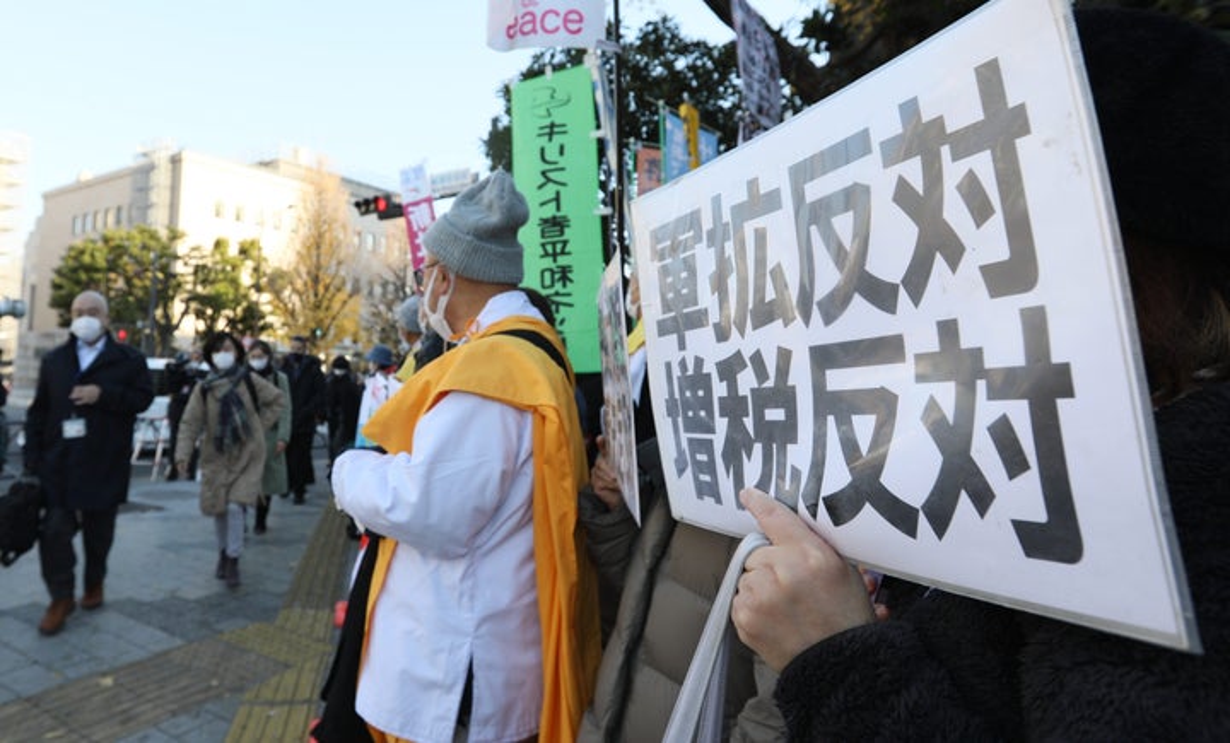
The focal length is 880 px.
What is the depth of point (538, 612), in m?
2.268
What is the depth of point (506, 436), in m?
2.228
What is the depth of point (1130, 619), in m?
1.218
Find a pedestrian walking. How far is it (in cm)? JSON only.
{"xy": [82, 451], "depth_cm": 430.2}
